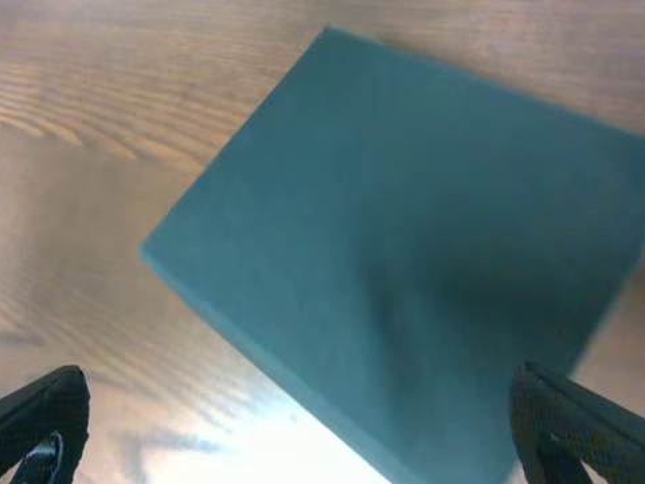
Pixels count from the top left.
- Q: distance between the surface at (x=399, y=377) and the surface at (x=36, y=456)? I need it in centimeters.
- 14.6 centimetres
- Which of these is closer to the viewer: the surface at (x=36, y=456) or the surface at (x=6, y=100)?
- the surface at (x=36, y=456)
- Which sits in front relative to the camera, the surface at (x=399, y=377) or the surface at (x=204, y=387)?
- the surface at (x=399, y=377)
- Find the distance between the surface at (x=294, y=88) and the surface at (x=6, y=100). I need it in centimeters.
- 40.7 centimetres
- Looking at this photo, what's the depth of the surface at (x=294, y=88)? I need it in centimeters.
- 25.9 centimetres
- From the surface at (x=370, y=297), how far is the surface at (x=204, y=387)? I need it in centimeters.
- 16.4 centimetres
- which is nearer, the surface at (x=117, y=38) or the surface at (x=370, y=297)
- the surface at (x=370, y=297)
